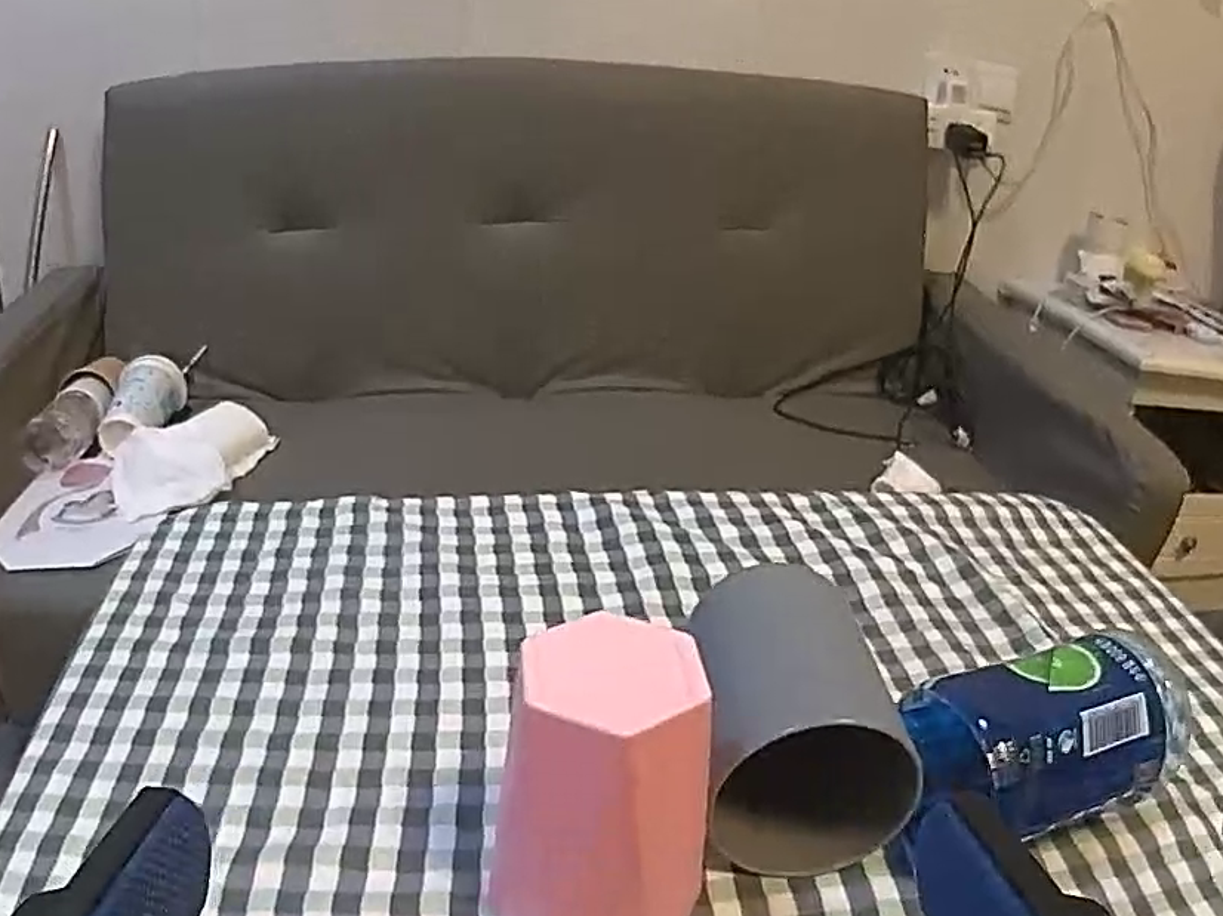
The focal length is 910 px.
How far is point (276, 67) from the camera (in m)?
1.060
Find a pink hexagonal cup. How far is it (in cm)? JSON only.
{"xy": [607, 758], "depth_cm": 21.9}
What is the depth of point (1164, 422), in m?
1.217
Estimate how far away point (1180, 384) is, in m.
1.063
